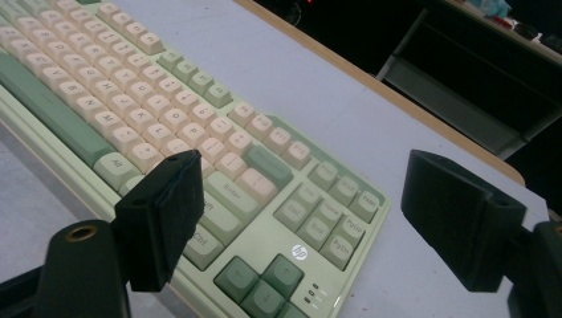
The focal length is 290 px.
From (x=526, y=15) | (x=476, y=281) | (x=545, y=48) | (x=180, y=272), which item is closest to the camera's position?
(x=476, y=281)

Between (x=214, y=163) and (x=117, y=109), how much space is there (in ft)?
0.26

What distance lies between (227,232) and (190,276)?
0.099 feet

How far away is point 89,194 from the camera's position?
16.7 cm

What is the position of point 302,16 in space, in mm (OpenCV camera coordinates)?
(145, -918, 1850)

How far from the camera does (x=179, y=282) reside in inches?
6.04

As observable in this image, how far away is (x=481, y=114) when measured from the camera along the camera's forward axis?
4.723ft

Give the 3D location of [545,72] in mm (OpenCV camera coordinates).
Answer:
(1136, -372, 1228)

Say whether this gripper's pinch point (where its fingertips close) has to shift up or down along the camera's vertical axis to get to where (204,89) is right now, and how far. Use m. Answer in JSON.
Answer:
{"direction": "up", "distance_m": 0.065}

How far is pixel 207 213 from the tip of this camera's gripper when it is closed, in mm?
83

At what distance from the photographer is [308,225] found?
189 millimetres

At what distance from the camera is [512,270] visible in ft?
0.22

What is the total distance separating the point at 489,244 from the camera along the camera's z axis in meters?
0.07

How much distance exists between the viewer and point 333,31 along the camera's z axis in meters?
1.75

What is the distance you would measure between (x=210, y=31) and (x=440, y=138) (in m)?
0.35

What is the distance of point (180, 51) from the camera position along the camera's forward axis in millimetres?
333

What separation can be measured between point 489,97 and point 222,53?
1.51 meters

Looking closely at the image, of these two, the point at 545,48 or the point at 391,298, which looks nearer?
the point at 391,298

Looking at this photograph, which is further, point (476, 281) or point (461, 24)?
point (461, 24)

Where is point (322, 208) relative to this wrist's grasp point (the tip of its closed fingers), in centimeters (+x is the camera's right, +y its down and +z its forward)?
(2.0, 2.8, 8.6)

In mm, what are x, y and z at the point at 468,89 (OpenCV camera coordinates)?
(941, -348, 1431)

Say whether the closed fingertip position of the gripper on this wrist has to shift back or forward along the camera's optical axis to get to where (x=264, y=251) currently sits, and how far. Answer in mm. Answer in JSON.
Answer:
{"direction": "forward", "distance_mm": 63}

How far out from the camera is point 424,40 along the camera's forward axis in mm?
1438

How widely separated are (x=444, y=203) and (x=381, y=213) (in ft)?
0.48

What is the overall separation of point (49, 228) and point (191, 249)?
3.36 inches

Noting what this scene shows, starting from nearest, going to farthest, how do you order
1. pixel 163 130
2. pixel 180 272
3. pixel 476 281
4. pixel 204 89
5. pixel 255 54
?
pixel 476 281
pixel 180 272
pixel 163 130
pixel 204 89
pixel 255 54

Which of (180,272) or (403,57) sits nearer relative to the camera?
(180,272)
